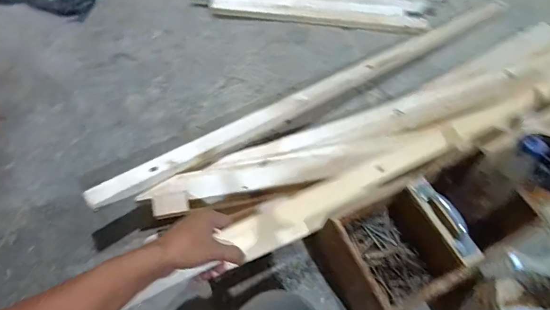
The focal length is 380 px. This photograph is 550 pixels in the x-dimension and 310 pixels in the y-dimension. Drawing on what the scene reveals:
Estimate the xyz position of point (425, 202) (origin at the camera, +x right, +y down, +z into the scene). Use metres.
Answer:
(0.245, 0.076, 0.607)

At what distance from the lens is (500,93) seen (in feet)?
2.751

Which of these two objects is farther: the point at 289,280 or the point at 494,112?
the point at 494,112

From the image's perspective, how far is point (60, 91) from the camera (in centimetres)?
85.4

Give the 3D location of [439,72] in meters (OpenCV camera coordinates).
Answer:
(0.420, -0.212, 0.949)

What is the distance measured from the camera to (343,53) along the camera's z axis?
943 mm

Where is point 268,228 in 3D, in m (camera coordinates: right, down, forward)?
(-0.010, 0.107, 0.554)

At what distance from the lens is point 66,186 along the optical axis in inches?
28.70

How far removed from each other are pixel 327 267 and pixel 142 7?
0.880 meters

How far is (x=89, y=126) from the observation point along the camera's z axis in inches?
31.51

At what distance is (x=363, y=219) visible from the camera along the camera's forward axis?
637 mm

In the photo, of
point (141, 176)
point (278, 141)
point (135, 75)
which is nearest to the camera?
point (141, 176)

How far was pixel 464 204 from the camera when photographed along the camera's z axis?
0.689m

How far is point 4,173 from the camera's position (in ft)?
2.436

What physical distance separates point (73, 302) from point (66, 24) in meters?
0.831

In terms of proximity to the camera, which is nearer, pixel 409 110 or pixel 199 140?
pixel 199 140

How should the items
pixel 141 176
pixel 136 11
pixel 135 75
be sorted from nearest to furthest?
1. pixel 141 176
2. pixel 135 75
3. pixel 136 11

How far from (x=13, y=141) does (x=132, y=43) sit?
0.351m

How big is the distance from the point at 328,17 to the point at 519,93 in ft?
1.712

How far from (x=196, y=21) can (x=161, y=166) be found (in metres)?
0.503

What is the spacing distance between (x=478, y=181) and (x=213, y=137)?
469mm

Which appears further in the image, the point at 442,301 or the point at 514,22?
the point at 514,22

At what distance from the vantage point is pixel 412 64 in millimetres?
971
